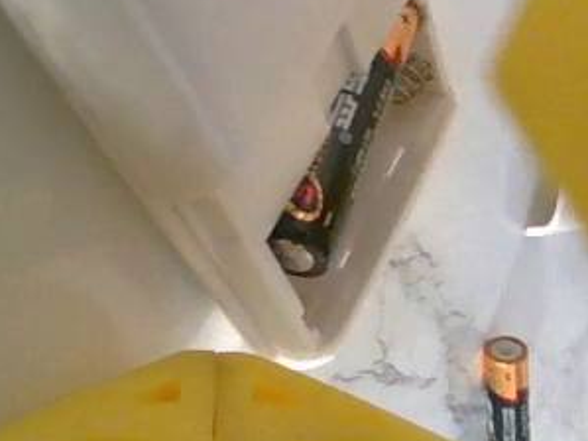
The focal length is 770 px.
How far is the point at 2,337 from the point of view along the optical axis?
75 mm

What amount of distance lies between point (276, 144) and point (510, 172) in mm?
127

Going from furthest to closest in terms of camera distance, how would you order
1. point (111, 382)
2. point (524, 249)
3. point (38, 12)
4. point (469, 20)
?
point (524, 249)
point (469, 20)
point (111, 382)
point (38, 12)

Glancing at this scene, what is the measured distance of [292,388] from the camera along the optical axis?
0.083 metres

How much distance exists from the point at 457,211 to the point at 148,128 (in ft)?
0.375

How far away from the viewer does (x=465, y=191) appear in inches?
6.84

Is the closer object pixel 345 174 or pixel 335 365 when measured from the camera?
pixel 345 174

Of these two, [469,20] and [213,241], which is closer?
[213,241]

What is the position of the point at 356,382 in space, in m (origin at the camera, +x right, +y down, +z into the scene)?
(0.011, 0.029, 0.144)

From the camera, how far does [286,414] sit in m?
0.077

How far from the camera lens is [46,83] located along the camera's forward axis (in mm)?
73

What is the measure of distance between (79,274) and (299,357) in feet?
0.104

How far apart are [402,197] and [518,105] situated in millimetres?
28

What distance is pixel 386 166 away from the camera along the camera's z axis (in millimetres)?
107

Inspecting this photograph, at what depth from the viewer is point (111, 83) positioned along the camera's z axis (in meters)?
0.064

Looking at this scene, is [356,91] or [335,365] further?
[335,365]

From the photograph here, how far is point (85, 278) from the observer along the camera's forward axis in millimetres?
83

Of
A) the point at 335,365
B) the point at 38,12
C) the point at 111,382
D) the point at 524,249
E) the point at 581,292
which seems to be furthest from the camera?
the point at 581,292

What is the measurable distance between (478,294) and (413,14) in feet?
0.340

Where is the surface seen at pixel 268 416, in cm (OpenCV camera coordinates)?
(-0.3, 1.9, 7.6)

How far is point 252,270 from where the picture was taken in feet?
0.280

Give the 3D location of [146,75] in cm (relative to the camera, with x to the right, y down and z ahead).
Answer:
(-1.3, -1.2, 6.4)

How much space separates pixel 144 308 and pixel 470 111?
100 mm
